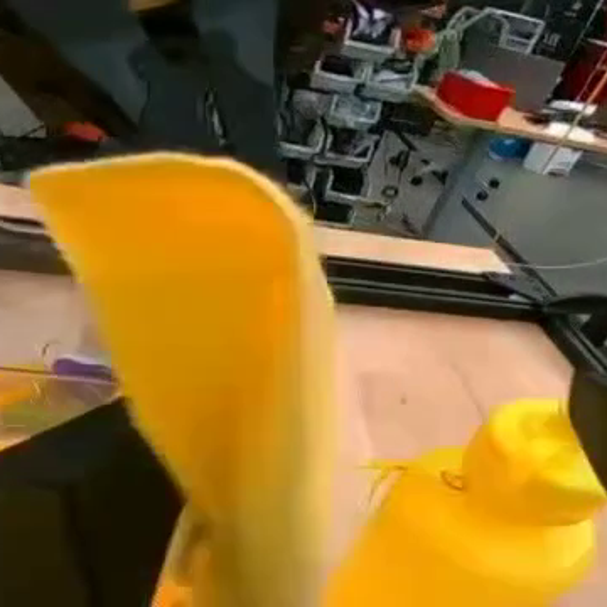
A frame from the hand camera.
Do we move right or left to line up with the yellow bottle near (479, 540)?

It's right for the yellow bottle near (479, 540).

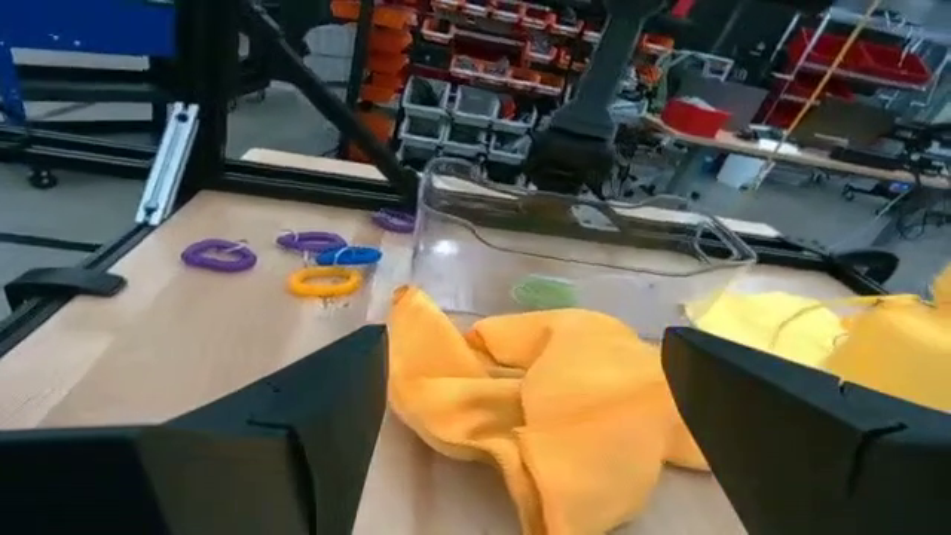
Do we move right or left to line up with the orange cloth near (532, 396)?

It's right for the orange cloth near (532, 396).

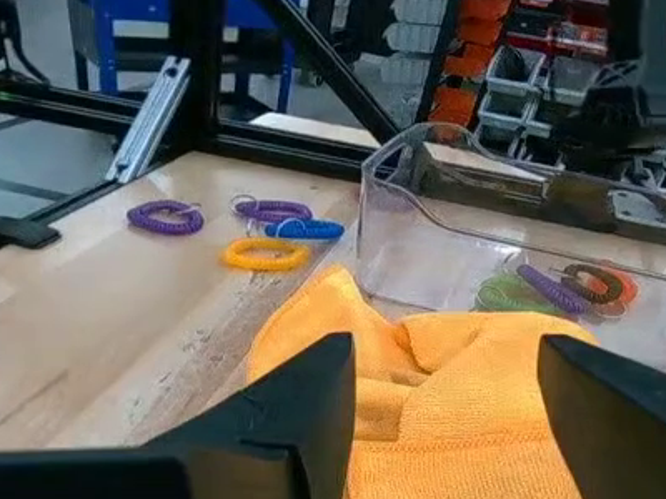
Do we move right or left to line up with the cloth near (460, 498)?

It's right for the cloth near (460, 498).

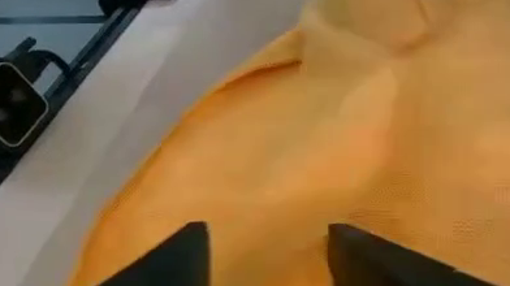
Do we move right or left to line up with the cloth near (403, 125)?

It's right for the cloth near (403, 125).

